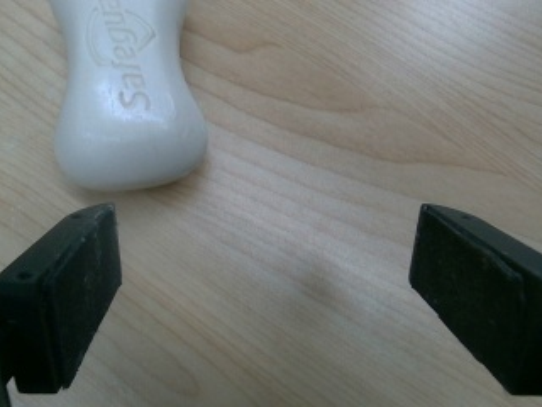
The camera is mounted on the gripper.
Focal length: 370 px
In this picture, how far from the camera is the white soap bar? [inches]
About 4.4 in.

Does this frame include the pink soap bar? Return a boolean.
False

